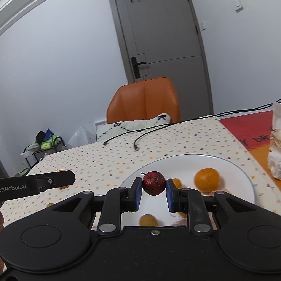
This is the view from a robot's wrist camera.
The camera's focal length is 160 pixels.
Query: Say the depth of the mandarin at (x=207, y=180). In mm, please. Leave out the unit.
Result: 221
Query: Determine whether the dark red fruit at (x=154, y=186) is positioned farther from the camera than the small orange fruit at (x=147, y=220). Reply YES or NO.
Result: NO
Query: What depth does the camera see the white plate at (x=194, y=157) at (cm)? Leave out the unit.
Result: 28.4
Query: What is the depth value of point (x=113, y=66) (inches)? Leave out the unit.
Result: 62.8
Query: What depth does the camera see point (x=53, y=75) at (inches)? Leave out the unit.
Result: 63.7
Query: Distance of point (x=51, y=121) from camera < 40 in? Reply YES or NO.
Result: NO
